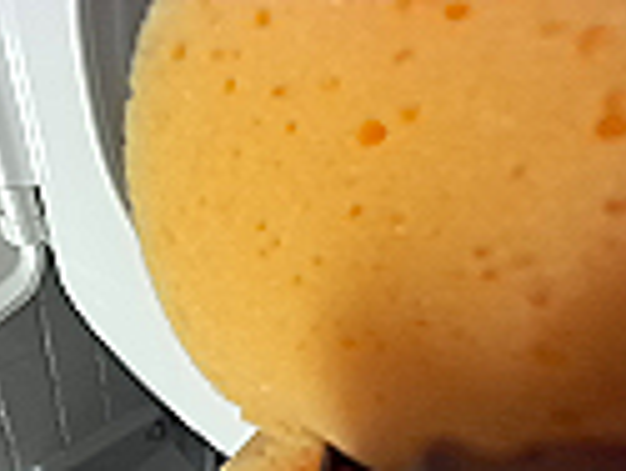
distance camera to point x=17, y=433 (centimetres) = 68.1
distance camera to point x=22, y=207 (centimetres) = 27.7
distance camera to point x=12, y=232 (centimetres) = 28.3
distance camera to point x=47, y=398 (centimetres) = 70.8
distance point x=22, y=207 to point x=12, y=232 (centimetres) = 2.0
